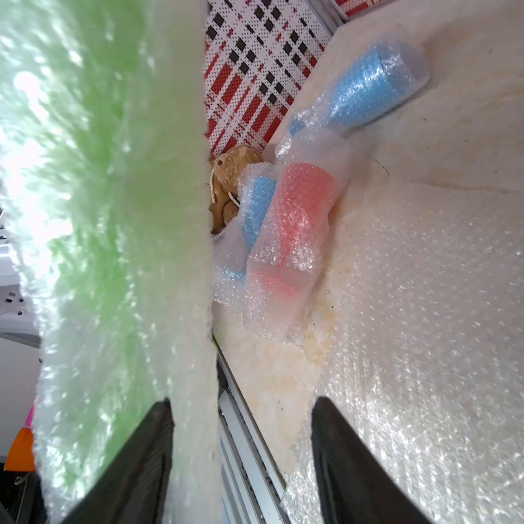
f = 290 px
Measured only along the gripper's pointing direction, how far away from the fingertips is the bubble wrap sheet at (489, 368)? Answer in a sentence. The approach-axis offset between the TCP and the bubble wrap sheet at (489, 368) is 109mm.
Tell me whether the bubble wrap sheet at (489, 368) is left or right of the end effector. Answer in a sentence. The bubble wrap sheet at (489, 368) lies to the gripper's right.
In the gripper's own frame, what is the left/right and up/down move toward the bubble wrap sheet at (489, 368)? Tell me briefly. The gripper should go 197mm to the right and 88mm down.
